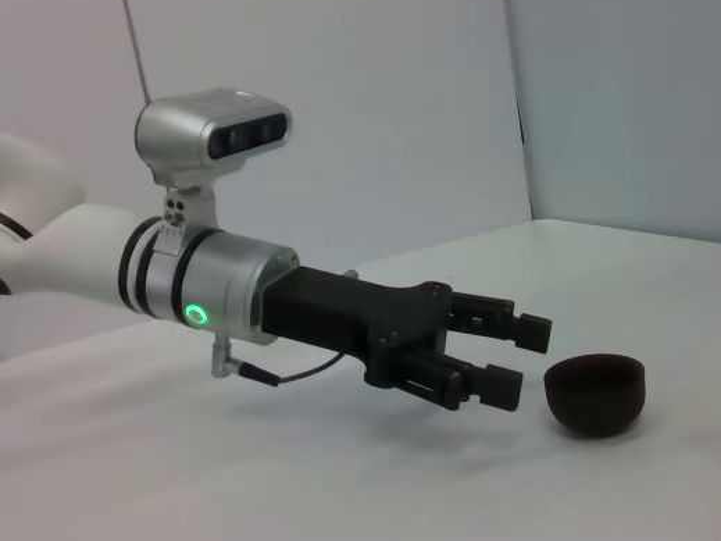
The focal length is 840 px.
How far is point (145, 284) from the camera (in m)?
0.446
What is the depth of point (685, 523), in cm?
34.2
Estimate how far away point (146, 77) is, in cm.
75.6
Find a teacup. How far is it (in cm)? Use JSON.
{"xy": [596, 394], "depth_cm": 42.4}
